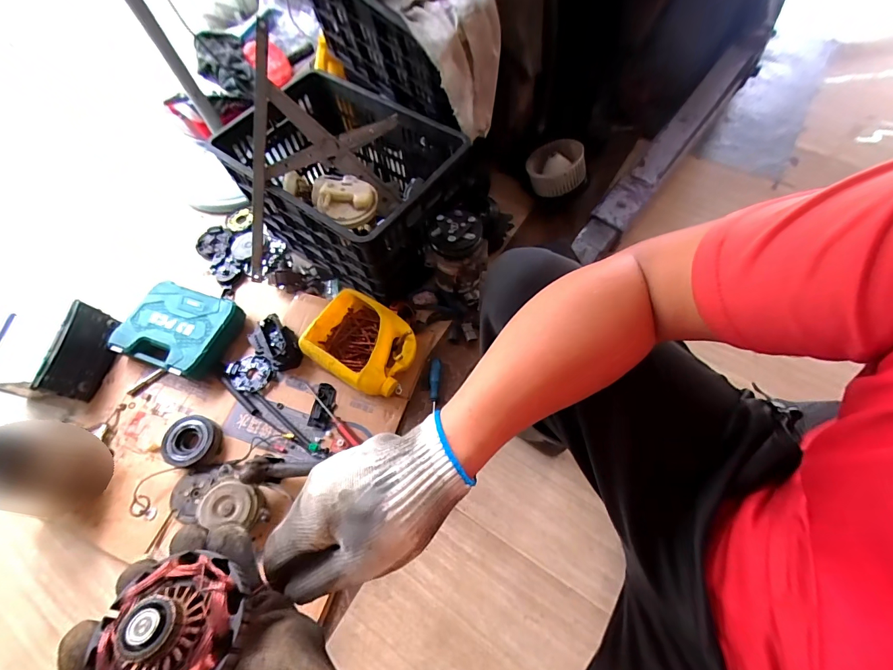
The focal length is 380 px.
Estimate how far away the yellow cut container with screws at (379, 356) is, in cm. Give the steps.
Edge pixels: (306, 329), (400, 386)
Real size ≈ 24.4 cm
Apparent size = √((400 − 306)² + (386 − 329)²) = 110 px
Depth = focal length × real size / apparent size = 380 × 24.4 / 110 = 84.3 cm
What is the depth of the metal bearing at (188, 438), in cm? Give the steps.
Edge pixels: (162, 441), (222, 441)
Real size ≈ 12.7 cm
Apparent size = 222 − 162 = 60 px
Depth = focal length × real size / apparent size = 380 × 12.7 / 60 = 80.4 cm
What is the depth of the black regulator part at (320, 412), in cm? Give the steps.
Edge pixels: (329, 384), (318, 428)
Real size ≈ 10.1 cm
Apparent size = √((329 − 318)² + (428 − 384)²) = 45 px
Depth = focal length × real size / apparent size = 380 × 10.1 / 45 = 85.3 cm
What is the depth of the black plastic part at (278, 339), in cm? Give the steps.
Edge pixels: (256, 325), (298, 366)
Real size ≈ 13.3 cm
Apparent size = √((298 − 256)² + (366 − 325)²) = 59 px
Depth = focal length × real size / apparent size = 380 × 13.3 / 59 = 85.7 cm
